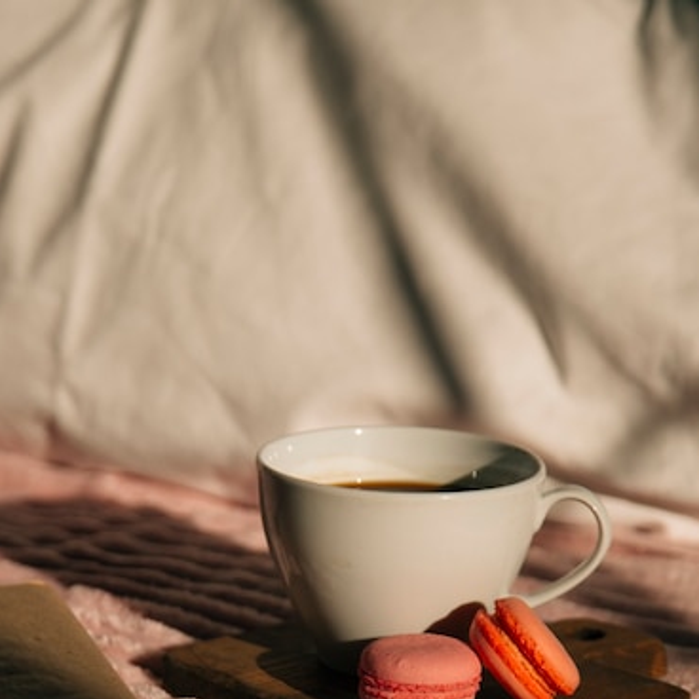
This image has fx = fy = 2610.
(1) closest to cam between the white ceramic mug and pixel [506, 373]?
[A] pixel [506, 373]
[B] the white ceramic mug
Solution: [B]
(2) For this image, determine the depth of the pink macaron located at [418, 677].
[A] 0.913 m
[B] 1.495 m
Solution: [A]
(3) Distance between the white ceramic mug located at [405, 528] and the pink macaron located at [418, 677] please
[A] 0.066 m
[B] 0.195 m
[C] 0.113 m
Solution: [A]
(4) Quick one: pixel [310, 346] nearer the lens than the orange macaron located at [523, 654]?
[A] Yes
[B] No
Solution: [B]
